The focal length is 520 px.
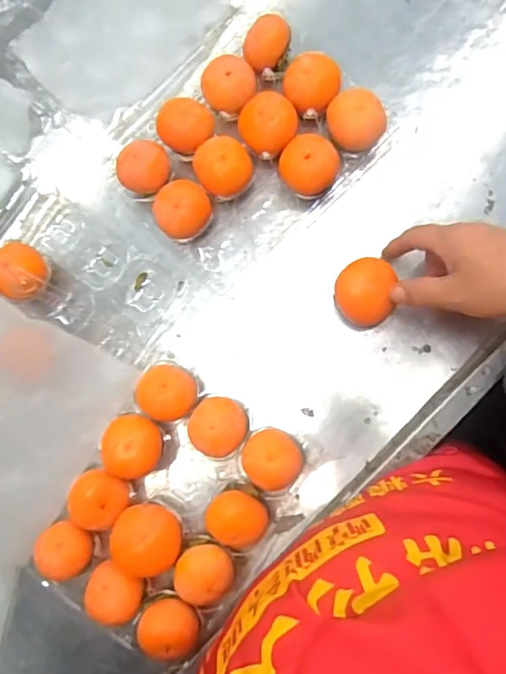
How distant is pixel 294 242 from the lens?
47.1 cm

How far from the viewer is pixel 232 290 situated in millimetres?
477

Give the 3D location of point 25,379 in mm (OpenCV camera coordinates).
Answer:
(-187, 35, 423)

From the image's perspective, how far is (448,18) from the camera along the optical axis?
18.85 inches

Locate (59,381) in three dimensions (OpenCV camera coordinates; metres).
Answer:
(-0.163, 0.038, 0.436)

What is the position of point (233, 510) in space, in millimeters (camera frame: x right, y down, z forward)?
(-16, 143, 425)

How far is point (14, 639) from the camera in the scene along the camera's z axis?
1.558ft

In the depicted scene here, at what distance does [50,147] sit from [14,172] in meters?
0.042

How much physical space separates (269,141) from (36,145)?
22.6 cm

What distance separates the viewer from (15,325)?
40.1 cm

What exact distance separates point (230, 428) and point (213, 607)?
15.0 cm

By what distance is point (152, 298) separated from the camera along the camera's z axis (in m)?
0.485

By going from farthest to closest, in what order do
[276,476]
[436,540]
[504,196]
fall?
[504,196], [276,476], [436,540]

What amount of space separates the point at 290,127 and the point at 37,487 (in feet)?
1.258

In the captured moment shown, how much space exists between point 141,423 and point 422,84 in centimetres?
39.8

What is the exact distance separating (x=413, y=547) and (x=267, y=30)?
1.395ft

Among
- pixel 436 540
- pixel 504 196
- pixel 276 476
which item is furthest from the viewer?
pixel 504 196

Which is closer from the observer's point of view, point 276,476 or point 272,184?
point 276,476

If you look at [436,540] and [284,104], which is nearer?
[436,540]

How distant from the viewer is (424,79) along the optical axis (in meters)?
0.477

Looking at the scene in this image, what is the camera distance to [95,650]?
462 mm

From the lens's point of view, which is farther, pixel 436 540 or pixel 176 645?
pixel 176 645

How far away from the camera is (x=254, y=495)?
0.432 m
